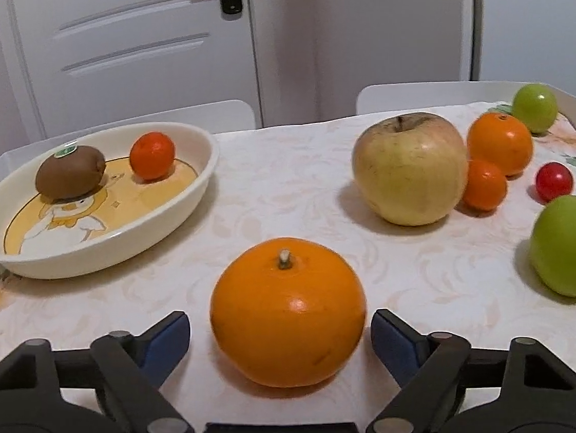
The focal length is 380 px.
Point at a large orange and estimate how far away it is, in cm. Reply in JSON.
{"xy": [287, 314], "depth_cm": 12.0}
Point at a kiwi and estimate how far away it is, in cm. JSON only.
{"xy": [64, 175], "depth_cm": 26.0}
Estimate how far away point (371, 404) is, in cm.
13.3
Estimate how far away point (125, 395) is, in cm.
6.9
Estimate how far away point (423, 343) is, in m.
0.104
